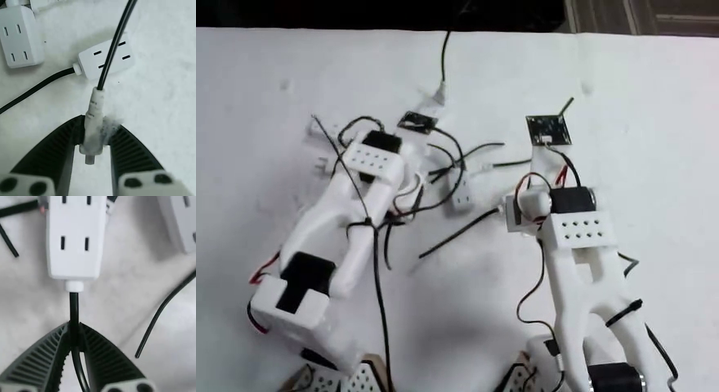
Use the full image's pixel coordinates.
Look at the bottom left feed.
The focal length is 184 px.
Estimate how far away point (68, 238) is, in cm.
9.6
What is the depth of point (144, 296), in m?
0.144
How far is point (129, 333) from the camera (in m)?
0.162
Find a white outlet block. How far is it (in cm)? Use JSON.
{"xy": [74, 237], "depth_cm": 9.7}
